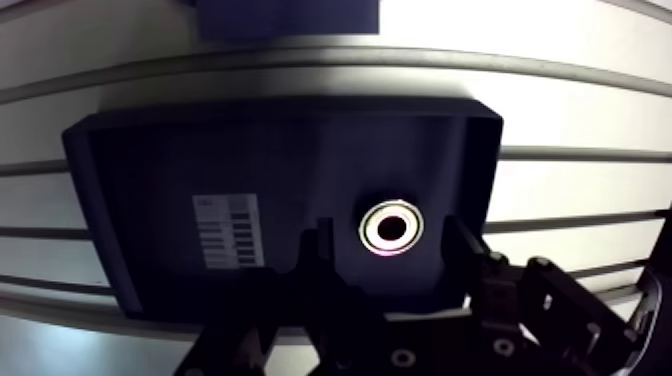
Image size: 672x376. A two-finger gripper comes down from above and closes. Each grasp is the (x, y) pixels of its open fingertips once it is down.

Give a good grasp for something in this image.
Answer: [[340, 240], [437, 205]]

